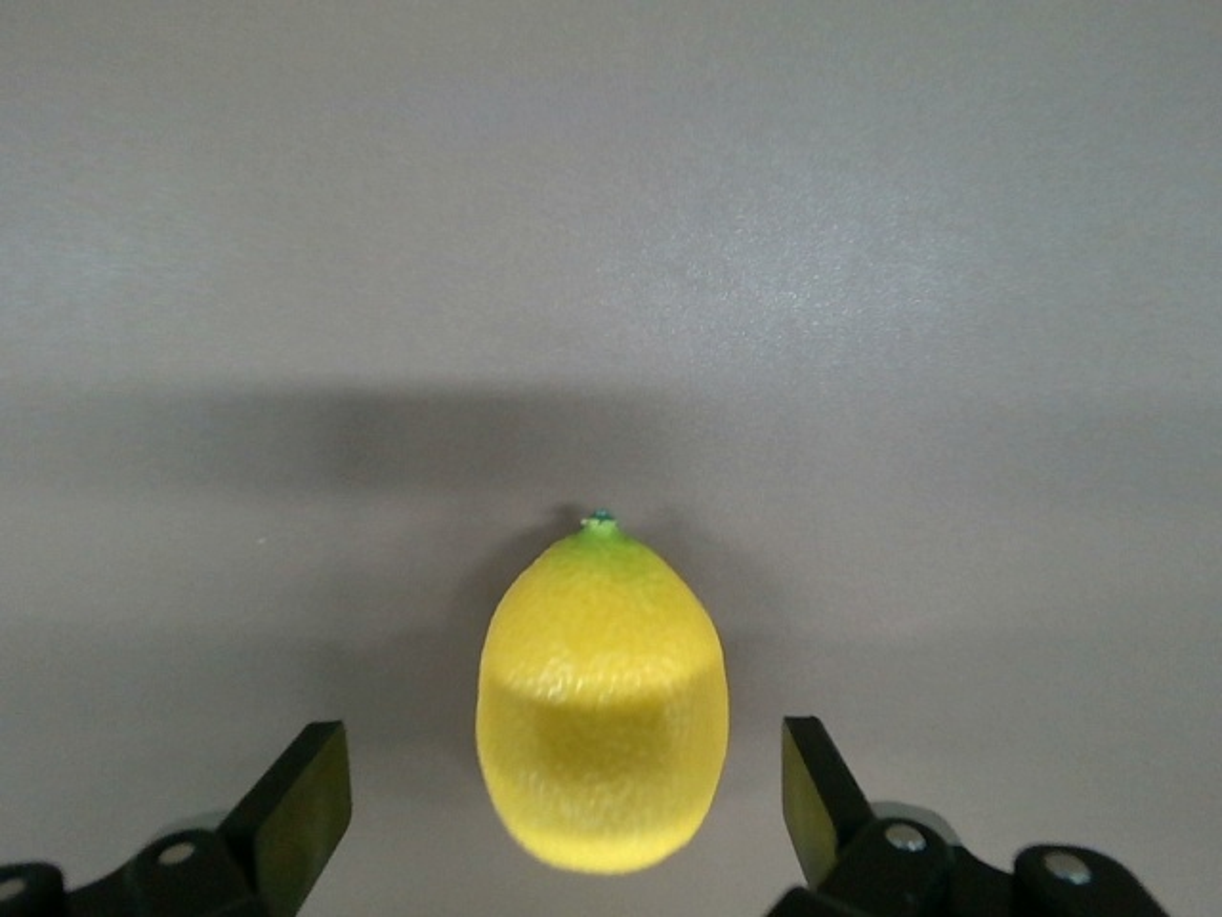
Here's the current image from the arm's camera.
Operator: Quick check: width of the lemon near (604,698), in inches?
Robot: about 2.2 in
